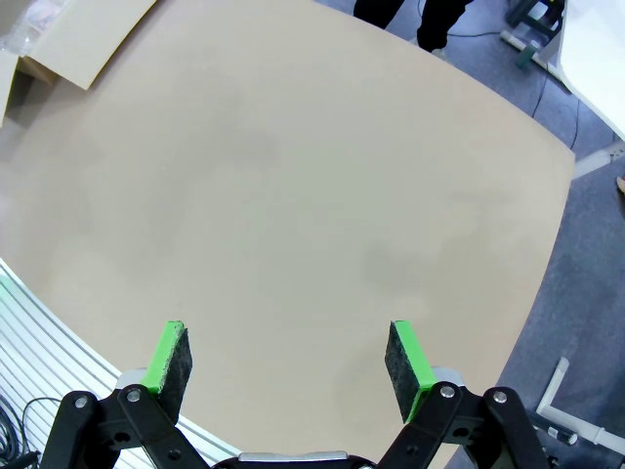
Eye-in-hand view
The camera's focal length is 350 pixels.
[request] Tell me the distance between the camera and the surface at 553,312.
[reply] 121.3 cm
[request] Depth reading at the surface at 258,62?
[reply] 44.4 cm
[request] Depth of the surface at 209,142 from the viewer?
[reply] 42.5 cm
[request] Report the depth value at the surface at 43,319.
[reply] 39.3 cm
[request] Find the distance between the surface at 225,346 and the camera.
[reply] 39.4 cm
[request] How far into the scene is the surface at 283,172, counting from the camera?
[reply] 42.6 cm
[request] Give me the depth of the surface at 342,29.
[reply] 46.1 cm
